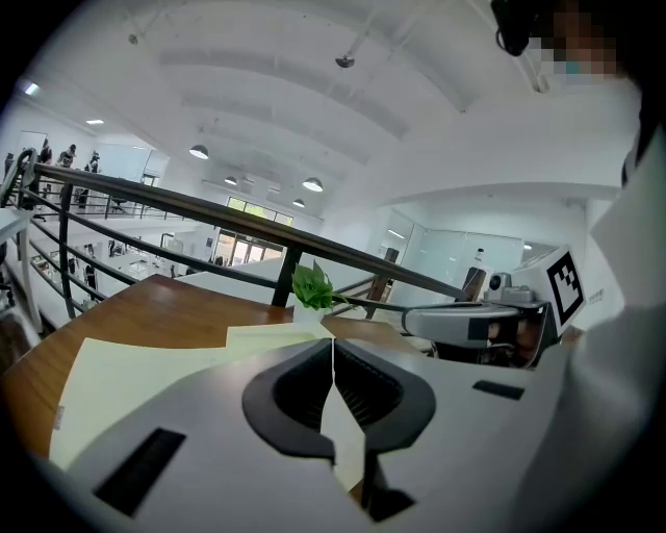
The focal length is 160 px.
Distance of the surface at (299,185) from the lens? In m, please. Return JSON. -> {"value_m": 5.113}
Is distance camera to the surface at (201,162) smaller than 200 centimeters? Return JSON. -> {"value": false}
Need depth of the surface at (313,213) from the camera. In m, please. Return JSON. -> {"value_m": 5.735}
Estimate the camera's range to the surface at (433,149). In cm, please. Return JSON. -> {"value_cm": 190.2}
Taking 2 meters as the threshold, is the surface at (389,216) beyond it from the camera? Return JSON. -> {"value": true}
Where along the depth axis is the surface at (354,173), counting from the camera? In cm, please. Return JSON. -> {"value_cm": 405.4}
